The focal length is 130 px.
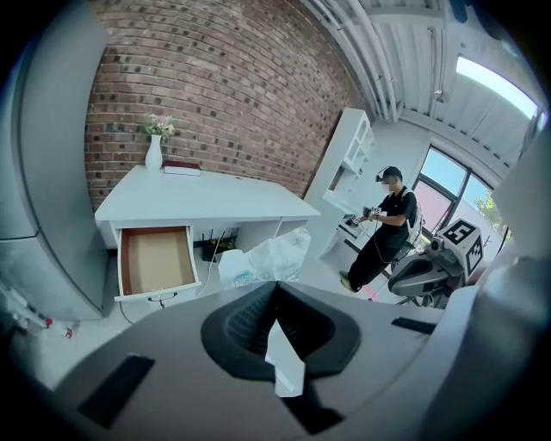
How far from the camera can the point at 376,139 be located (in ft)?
6.531

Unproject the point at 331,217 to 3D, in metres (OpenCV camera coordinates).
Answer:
(0.683, -0.012, 1.542)

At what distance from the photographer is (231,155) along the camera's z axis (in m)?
0.973

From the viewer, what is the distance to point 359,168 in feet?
6.214

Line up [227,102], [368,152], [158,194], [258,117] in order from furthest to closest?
[368,152] → [258,117] → [227,102] → [158,194]

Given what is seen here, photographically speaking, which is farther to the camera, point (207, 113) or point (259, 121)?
point (259, 121)

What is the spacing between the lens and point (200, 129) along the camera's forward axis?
72.3cm

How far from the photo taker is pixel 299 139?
1288 mm

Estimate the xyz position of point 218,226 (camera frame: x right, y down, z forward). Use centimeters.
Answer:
(-55.4, 8.1, 117.8)

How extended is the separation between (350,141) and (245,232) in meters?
1.582

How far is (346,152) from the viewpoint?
1.362 m

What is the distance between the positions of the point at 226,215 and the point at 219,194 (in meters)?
0.209

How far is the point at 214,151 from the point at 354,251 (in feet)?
9.301

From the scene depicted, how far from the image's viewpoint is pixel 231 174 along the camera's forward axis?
1.068 m

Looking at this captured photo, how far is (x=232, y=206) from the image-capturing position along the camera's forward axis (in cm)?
60.7

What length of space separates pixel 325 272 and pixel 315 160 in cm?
151.1

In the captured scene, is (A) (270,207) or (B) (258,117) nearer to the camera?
(A) (270,207)

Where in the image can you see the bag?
[268,257]
